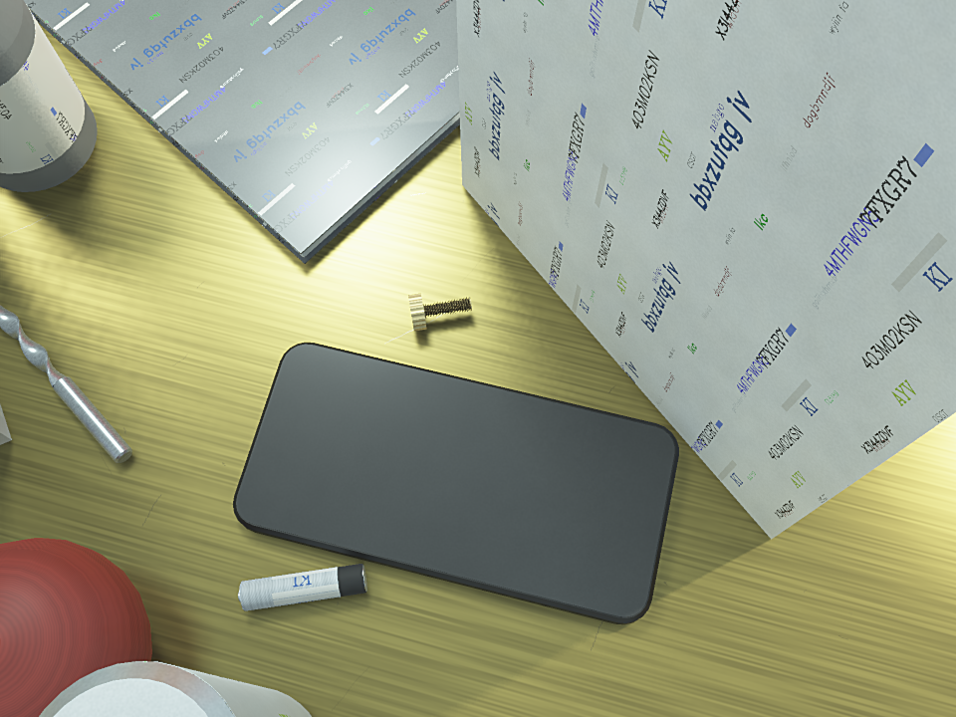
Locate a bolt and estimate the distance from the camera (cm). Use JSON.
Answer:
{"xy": [432, 309], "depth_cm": 39.8}

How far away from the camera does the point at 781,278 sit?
258mm

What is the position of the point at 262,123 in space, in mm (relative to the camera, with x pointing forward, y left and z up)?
(427, 90, 98)

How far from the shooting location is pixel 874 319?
0.23m

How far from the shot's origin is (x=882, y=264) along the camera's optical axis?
21.9cm

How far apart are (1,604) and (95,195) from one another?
0.621ft

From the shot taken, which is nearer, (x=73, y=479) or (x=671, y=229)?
(x=671, y=229)

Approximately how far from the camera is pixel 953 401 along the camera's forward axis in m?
0.23

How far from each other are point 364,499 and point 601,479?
87 millimetres

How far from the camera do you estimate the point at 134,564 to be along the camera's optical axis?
0.37m

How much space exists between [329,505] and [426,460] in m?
0.04

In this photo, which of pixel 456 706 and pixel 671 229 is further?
pixel 456 706

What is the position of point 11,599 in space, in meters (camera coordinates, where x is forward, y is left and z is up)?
(0.303, 0.139, -0.072)

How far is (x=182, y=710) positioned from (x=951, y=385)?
0.609ft

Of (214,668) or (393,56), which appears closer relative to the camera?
(214,668)

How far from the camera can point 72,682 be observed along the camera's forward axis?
301 millimetres

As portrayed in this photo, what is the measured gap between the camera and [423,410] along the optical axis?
0.38 meters

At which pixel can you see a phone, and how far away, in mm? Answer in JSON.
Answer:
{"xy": [461, 482], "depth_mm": 375}

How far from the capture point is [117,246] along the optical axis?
0.42 m
